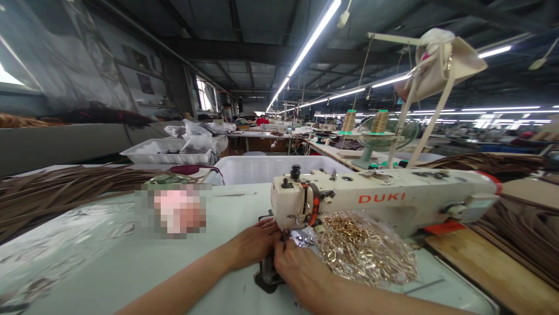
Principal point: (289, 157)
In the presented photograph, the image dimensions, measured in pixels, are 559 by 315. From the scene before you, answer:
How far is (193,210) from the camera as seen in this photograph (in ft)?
1.064

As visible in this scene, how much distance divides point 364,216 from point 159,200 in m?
0.505

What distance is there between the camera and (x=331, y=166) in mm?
1166

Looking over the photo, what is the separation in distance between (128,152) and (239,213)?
5.230 feet

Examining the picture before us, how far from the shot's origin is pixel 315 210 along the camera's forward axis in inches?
7.64

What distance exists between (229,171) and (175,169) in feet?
1.407

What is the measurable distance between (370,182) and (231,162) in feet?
3.552

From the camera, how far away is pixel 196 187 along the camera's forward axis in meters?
0.329

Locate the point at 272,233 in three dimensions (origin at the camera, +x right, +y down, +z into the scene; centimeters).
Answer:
(-4.0, 23.6, 31.4)

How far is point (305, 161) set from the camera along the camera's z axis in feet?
4.400

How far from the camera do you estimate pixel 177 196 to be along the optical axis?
29.9cm

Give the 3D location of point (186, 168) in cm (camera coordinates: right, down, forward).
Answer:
(-58.5, 8.7, 76.8)

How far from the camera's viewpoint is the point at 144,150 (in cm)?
137.8

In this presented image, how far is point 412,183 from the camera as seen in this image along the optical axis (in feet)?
0.915

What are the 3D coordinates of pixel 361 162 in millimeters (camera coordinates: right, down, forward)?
(560, 59, 1055)

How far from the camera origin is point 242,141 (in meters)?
2.659
